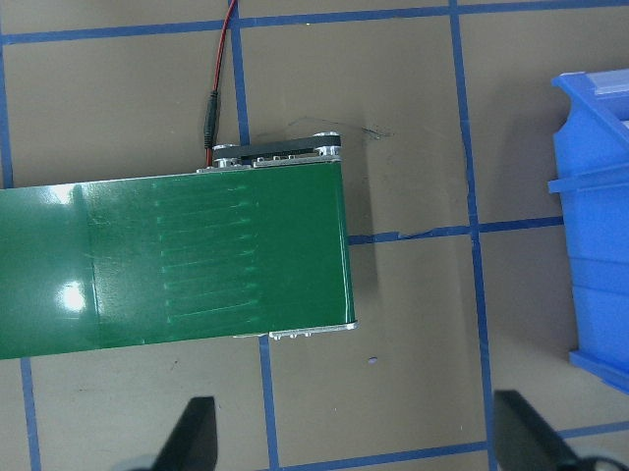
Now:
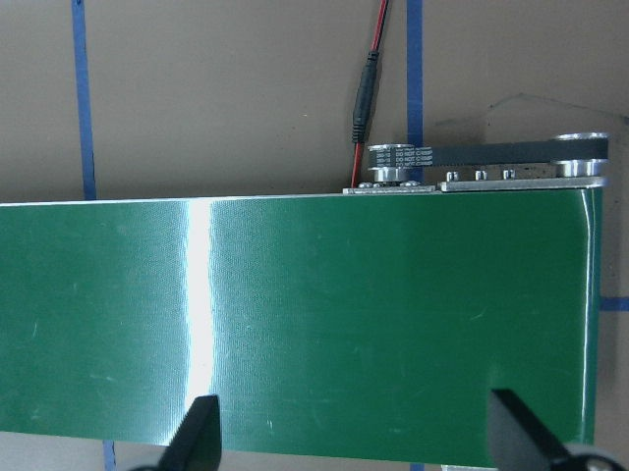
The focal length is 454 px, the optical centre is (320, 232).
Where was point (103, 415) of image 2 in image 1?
[31, 338]
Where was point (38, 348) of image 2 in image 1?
out of view
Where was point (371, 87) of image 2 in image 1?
[215, 113]
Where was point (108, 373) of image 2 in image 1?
[35, 307]
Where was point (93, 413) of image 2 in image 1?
[23, 338]
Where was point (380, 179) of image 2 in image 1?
[221, 165]
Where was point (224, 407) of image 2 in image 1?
[124, 318]
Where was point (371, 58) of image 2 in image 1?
[212, 95]
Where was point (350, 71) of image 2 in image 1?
[200, 103]
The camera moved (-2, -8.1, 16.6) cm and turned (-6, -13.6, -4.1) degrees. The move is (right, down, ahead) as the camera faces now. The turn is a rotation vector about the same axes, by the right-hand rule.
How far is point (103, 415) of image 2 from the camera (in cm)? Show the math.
In image 1: (31, 338)
Lens distortion: small
With the camera's turn undone = (31, 338) rotated by (6, 13.6, 4.1) degrees = (164, 265)
Disparity in y = 265 - 415 = -150 px
Pixels from centre = 265 - 232 = 33 px
Depth = (focal length × move down - pixels from centre × move ahead) / disparity = (454 × (-8.1) - 33 × 16.6) / (-150) = (-3677.4 - 547.8) / (-150) = -4225.2 / (-150) = 28.2 cm
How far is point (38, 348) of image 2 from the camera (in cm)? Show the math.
In image 1: out of view, so can't triangulate
Depth by eye ≈ 28.5 cm
